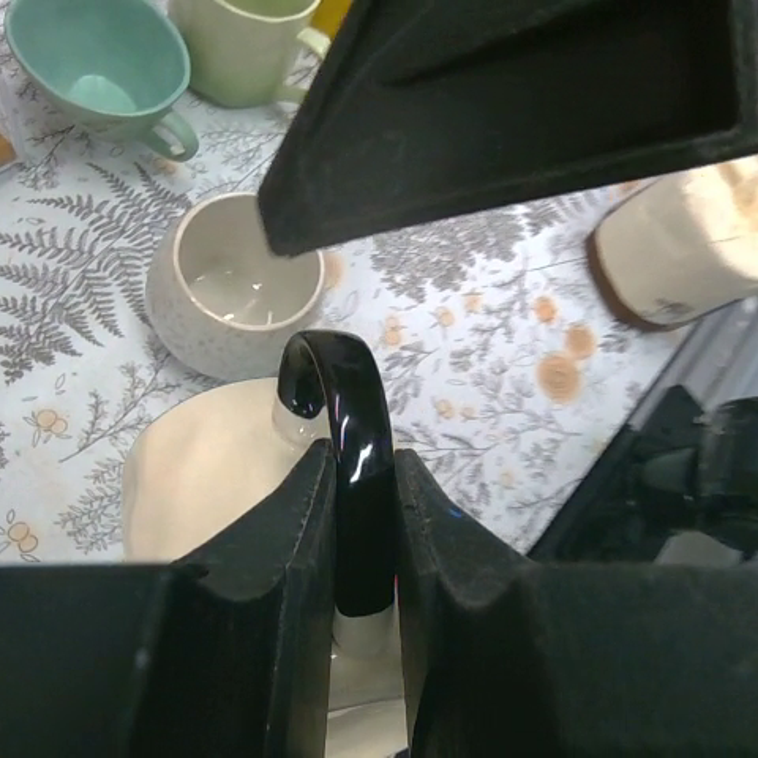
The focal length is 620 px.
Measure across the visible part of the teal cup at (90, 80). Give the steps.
True size ≈ 8.1 cm
Opposite edges: (32, 80), (188, 80)
Apparent size = 188 − 32 = 156 px
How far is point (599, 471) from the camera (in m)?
0.472
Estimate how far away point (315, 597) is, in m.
0.076
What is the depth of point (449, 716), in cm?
6.0
